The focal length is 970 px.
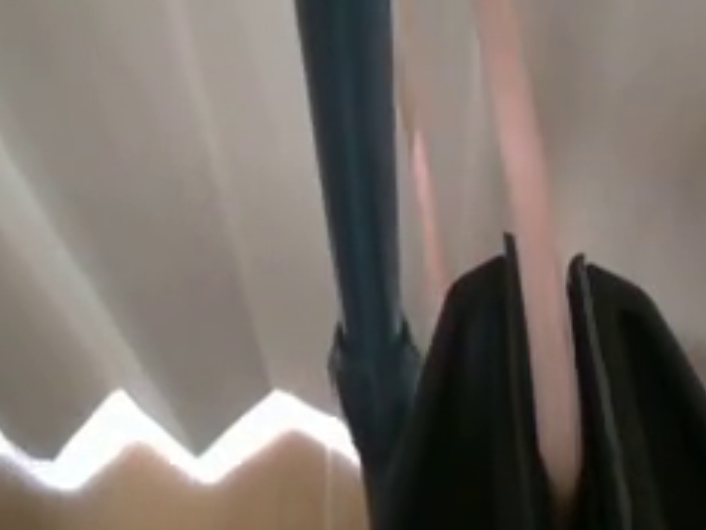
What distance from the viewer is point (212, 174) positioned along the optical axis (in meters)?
0.73

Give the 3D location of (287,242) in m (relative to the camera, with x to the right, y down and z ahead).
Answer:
(-0.051, -0.016, 0.821)

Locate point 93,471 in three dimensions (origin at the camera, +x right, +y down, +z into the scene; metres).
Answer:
(-0.277, 0.228, 1.080)

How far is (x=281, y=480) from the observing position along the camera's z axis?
41.96 inches

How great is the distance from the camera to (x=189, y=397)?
106.0 centimetres

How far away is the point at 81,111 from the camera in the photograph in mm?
668

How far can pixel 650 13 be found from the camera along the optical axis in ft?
2.04

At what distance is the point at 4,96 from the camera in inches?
25.80

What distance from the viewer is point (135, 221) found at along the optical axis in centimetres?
78.3

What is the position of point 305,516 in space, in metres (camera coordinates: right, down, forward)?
(-0.048, 0.275, 1.047)

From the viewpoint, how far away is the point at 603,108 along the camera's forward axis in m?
0.70

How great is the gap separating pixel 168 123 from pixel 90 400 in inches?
18.71

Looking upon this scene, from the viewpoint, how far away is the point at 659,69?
2.200ft

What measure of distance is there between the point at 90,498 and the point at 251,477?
0.17 metres
